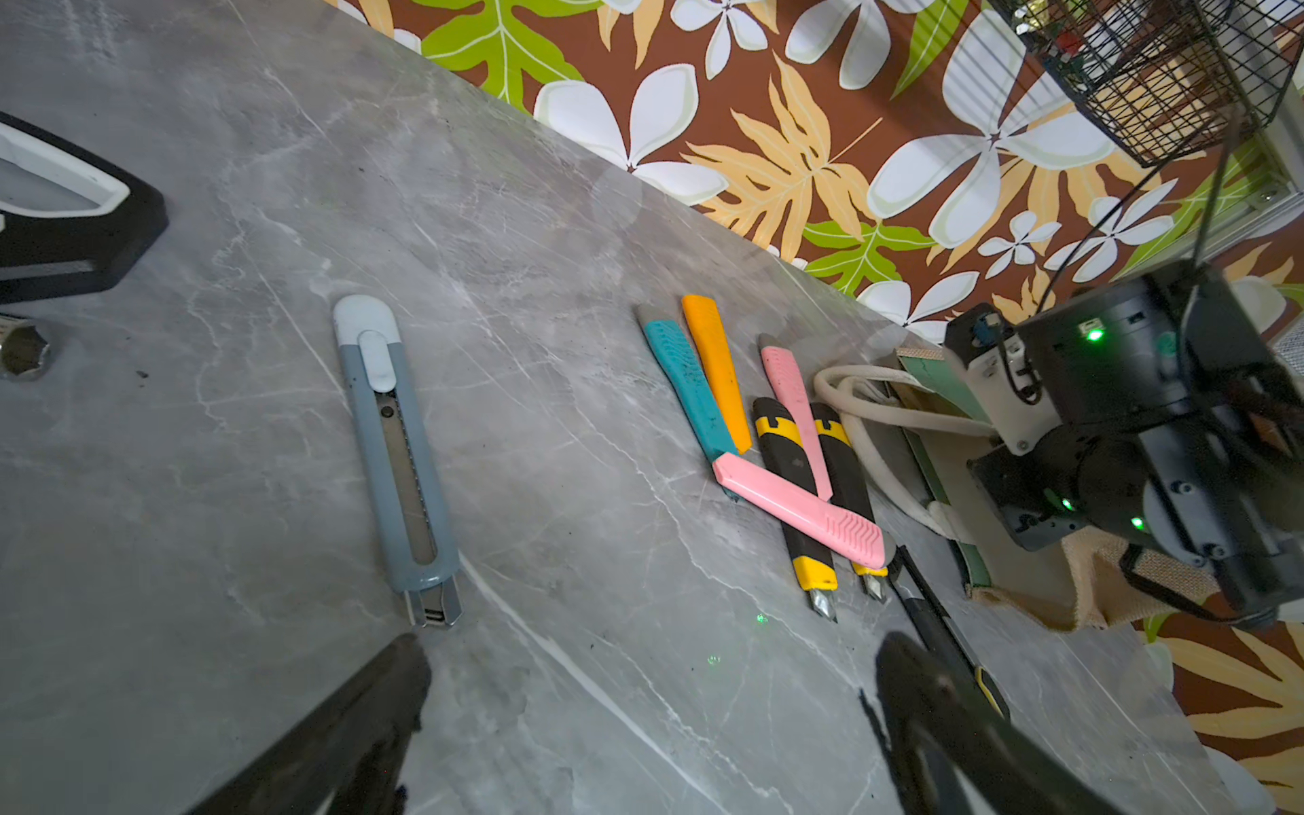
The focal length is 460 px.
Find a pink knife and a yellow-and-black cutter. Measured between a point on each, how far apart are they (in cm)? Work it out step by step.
Pink knife: at (781, 363), depth ~ 42.3 cm
Yellow-and-black cutter: at (776, 428), depth ~ 36.3 cm
Gap in the image plane ~ 5.7 cm
Depth gap = 42.3 - 36.3 = 6.0 cm
Distance = sqrt(gap in the image plane**2 + depth gap**2) = sqrt(5.7**2 + 6.0**2) = 8.3 cm
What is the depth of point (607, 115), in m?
0.48
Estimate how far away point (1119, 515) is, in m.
0.22
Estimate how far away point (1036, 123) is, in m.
0.51
